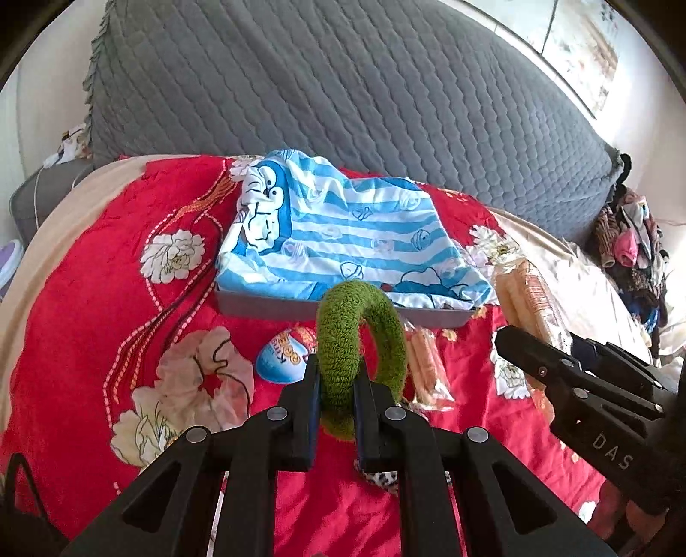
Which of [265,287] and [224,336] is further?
[265,287]

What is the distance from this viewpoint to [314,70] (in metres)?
0.436

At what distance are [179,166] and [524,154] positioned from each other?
96.3 centimetres

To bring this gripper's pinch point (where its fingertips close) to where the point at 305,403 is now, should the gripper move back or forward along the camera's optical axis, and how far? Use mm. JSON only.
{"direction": "back", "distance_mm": 45}

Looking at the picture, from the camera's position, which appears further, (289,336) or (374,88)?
(374,88)

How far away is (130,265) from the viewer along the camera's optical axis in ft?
0.823

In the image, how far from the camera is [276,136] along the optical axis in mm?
532

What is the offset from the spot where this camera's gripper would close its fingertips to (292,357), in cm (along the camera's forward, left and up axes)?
(8.8, 4.0, -1.9)

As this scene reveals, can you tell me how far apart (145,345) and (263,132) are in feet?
1.742

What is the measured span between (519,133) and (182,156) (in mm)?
951

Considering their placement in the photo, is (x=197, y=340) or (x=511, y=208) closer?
(x=197, y=340)

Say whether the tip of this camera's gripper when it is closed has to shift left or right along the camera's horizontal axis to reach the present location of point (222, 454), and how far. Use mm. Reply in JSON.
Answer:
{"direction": "left", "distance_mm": 35}

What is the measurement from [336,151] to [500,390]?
59.9 centimetres

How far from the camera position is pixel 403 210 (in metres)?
0.408

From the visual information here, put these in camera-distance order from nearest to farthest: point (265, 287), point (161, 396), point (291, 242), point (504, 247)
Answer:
point (161, 396) → point (265, 287) → point (291, 242) → point (504, 247)

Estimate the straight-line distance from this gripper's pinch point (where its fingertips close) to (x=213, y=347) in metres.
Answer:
0.123

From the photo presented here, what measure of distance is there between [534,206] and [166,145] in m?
1.189

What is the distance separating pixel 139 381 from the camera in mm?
187

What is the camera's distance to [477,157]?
2.061 feet

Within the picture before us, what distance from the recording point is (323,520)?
0.154 meters

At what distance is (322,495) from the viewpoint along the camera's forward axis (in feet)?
0.560

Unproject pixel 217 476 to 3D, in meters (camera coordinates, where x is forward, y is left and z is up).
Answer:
(0.061, 0.037, -0.056)

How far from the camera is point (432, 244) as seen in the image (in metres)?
0.372

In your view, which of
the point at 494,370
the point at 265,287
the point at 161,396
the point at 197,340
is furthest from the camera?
the point at 494,370

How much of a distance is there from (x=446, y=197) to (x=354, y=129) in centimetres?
27.2

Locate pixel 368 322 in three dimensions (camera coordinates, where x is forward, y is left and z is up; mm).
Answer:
(147, -16, -16)

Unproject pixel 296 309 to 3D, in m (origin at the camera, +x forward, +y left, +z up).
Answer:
(0.267, 0.043, -0.016)
